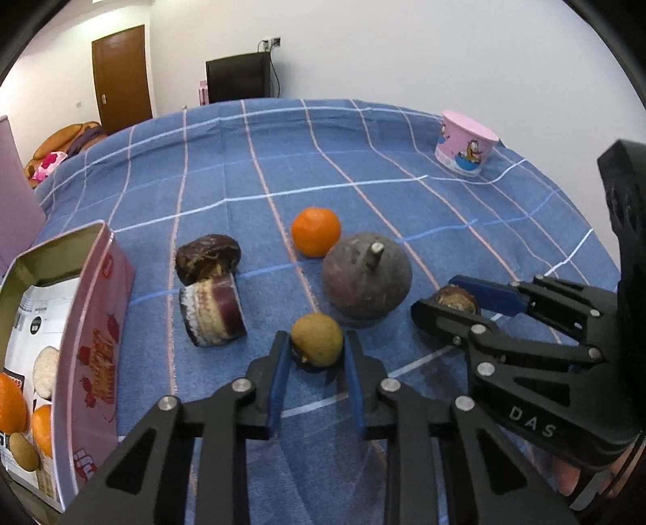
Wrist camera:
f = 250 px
Question: In the image, is the round snack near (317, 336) up or down from the pink cup?
Answer: down

Question: which way does the round snack need to move to get to the pink cup? left or right?
Answer: right

Question: hey, quick one: if someone slid the pink cup over to the round snack, would it be getting closer to the camera or farther from it?
Answer: closer

